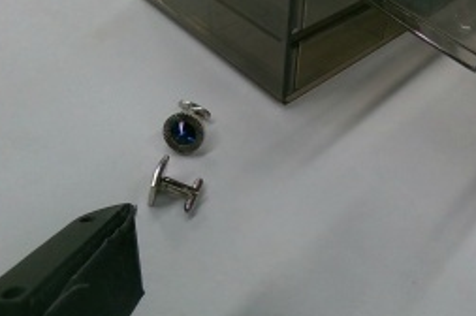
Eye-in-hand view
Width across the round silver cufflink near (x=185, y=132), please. 16 millimetres
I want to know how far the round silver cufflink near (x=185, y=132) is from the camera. 179 millimetres
